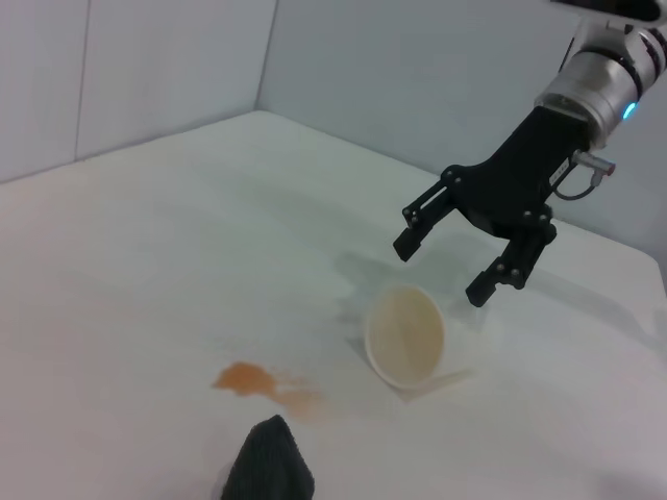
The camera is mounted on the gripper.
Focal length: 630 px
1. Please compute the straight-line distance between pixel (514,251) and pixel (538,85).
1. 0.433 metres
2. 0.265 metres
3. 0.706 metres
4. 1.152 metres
1.
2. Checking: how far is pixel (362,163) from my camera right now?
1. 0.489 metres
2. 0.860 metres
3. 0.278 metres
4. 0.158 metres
2.
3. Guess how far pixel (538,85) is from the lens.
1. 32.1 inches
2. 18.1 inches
1.
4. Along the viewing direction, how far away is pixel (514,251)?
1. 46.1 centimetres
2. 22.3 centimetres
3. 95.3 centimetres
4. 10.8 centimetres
1.
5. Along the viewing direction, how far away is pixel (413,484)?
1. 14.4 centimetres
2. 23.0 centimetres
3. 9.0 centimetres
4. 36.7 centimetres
4.
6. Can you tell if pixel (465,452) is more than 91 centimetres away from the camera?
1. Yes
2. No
2.
